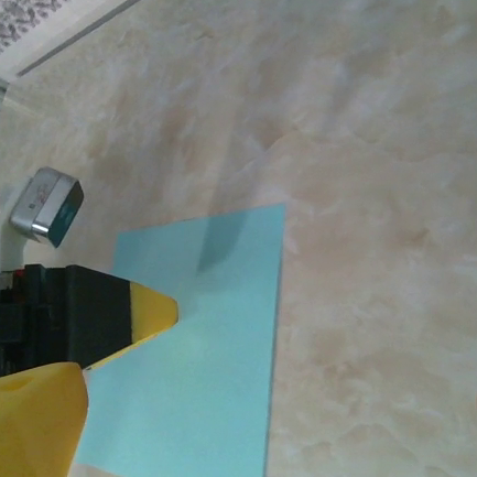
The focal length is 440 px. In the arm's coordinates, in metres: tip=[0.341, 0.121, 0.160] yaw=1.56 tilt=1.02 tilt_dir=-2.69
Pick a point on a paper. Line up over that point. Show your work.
Paper: pixel (179, 412)
Going straight down, the gripper lands at: (467, 397)
Offset right in the image ≈ -0.196 m
Offset up in the image ≈ -0.005 m
Image right, in the arm's axes = (cos(yaw), sin(yaw)) = (cos(1.56), sin(1.56)) = (0.011, 1.000)
Image up, in the arm's axes = (-sin(yaw), cos(yaw)) = (-1.000, 0.011)
Move = offset right * image right + offset up * image up = -0.196 * (0.011, 1.000) + (-0.005) * (-1.000, 0.011) = (0.003, -0.196) m
New position = tip + move = (0.341, 0.121) + (0.003, -0.196) = (0.344, -0.075) m
Distance to move = sqrt(0.003^2 + (-0.196)^2) = 0.196 m
Lined up to begin with (within 0.02 m)? 0.196 >= 0.02, so no
